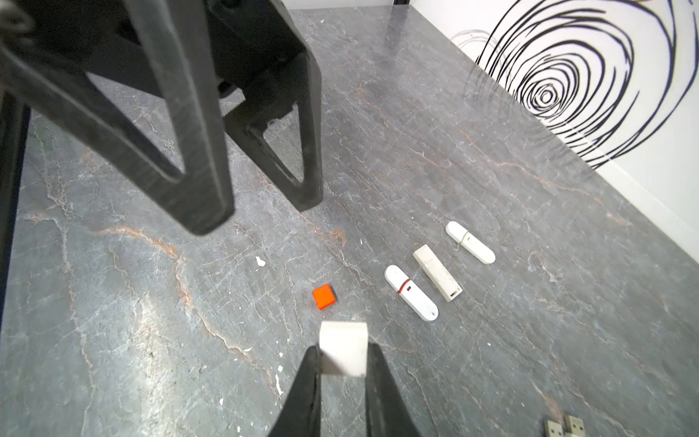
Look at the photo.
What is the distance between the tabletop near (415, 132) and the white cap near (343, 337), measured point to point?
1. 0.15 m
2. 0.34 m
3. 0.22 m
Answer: 2
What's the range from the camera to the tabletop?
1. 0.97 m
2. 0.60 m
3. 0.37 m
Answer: 3
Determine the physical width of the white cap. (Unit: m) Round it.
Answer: 0.02 m
